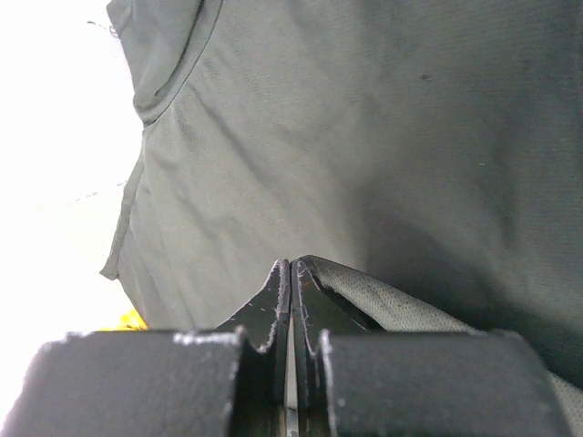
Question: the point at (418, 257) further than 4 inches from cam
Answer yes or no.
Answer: Yes

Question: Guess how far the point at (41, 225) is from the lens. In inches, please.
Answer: 32.3 inches

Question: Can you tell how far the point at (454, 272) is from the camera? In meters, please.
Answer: 0.140 meters

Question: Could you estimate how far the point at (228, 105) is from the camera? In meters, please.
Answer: 0.189 meters

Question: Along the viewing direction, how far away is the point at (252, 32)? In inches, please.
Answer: 6.2 inches

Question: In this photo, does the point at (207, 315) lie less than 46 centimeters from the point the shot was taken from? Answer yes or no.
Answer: Yes

